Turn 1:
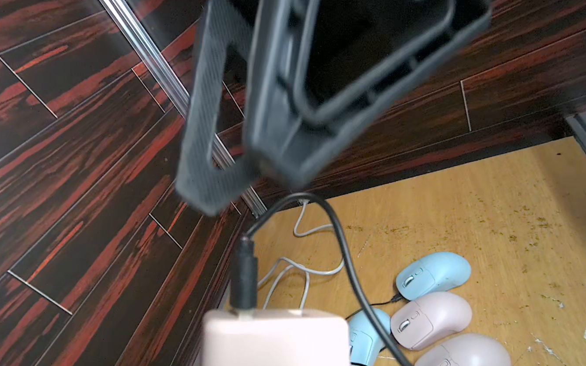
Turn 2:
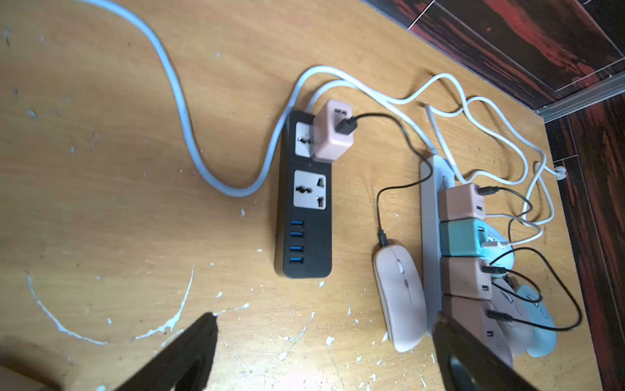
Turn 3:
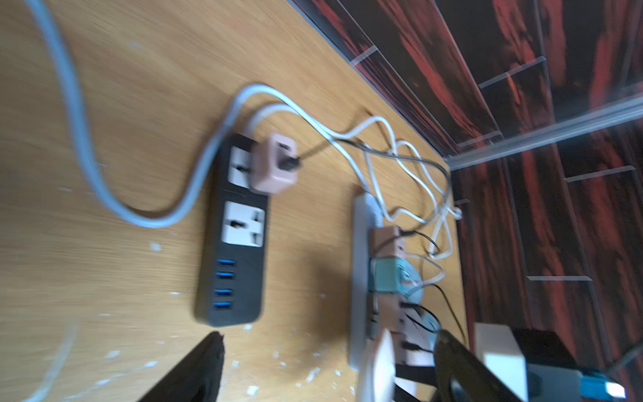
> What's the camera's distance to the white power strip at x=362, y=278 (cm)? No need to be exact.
33
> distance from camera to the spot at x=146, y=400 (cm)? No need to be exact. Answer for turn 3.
6
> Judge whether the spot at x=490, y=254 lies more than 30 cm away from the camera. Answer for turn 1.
Yes
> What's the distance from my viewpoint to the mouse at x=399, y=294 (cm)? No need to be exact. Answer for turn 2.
25
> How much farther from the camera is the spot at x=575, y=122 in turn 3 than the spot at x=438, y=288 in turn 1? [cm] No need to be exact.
15
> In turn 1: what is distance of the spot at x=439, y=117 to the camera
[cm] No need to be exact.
65
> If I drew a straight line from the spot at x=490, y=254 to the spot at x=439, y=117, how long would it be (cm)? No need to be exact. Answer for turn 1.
28
